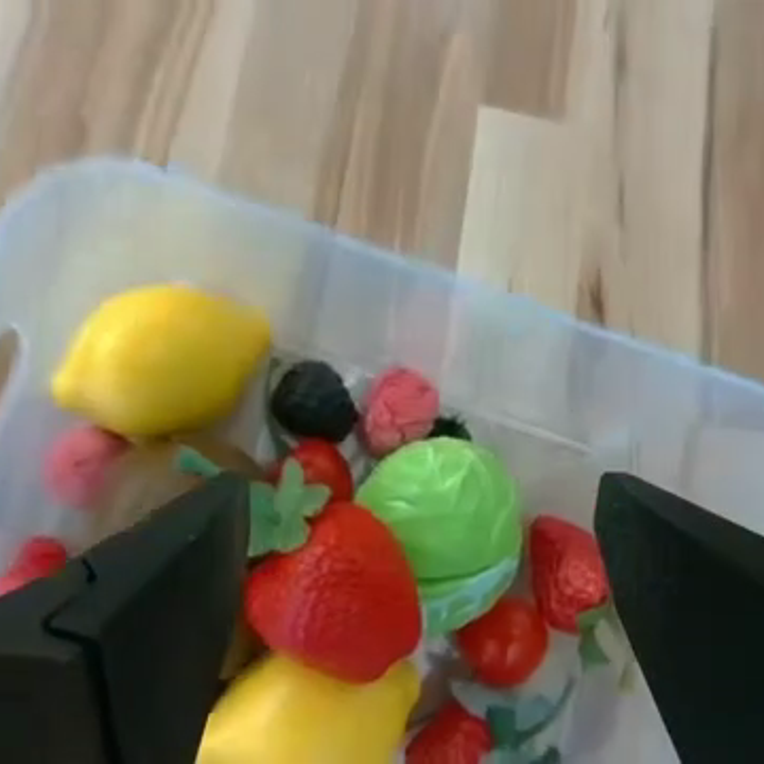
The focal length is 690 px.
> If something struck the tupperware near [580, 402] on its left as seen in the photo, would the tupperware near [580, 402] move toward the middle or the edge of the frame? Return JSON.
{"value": "the edge"}
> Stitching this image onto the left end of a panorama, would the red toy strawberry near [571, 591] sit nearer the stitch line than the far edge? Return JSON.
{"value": "yes"}
